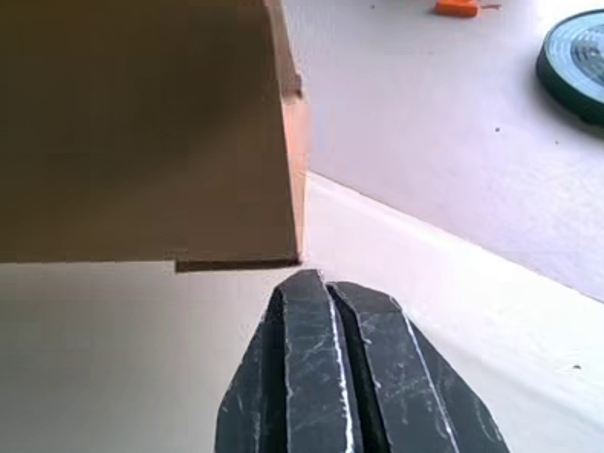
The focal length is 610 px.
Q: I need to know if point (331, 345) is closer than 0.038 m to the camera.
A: No.
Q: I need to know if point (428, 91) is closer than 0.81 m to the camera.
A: Yes.
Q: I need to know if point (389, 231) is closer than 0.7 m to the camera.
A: Yes.
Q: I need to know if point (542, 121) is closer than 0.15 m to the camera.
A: No.
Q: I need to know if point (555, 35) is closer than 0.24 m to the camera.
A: No.
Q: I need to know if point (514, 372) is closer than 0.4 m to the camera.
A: Yes.
